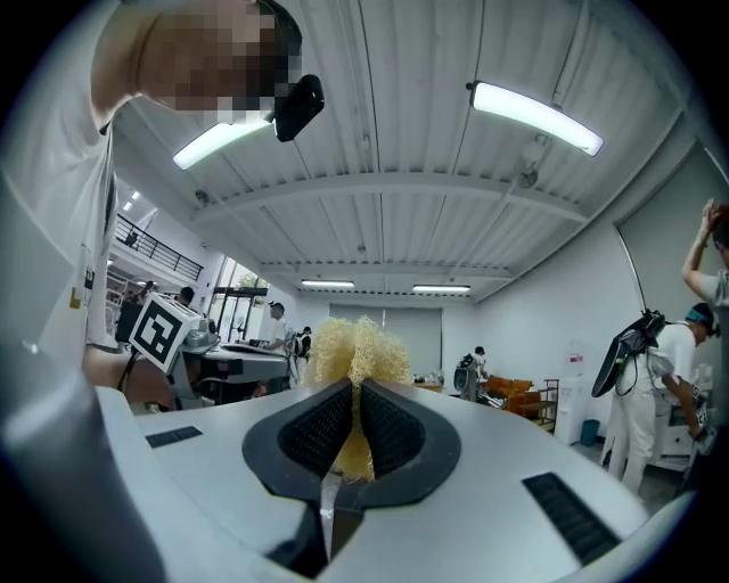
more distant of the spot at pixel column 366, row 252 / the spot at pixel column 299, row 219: the spot at pixel column 366, row 252
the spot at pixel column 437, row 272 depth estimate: 3.03 m
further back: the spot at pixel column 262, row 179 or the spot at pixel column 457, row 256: the spot at pixel column 457, row 256
